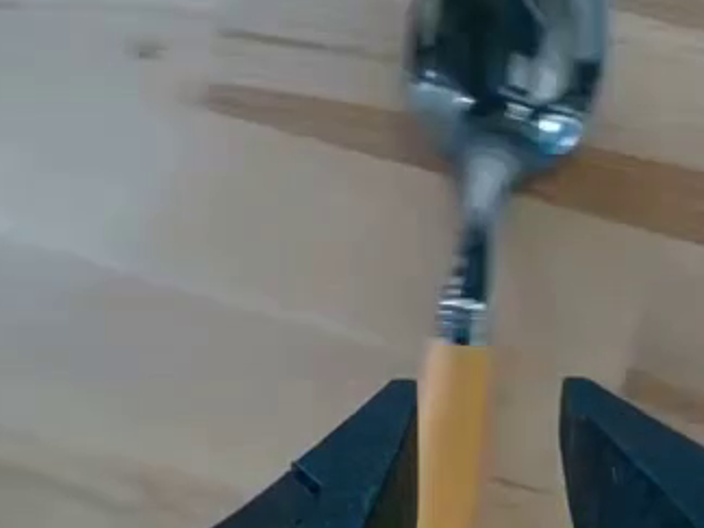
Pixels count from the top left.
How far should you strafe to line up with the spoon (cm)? 0.5 cm right, approximately.
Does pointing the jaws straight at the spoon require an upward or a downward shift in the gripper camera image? Needs to go up.
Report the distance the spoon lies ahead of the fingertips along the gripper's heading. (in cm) 5.4 cm forward.
